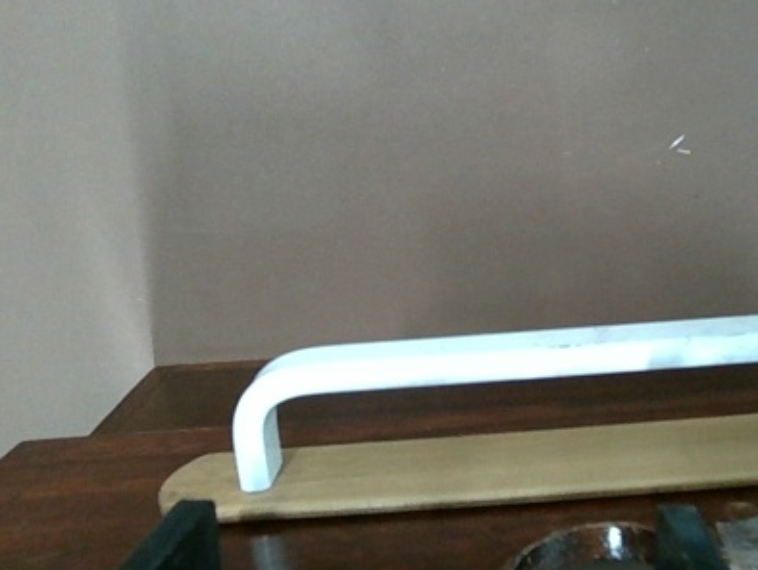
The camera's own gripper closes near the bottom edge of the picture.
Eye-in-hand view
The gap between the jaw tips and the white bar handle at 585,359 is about 5.3 cm.
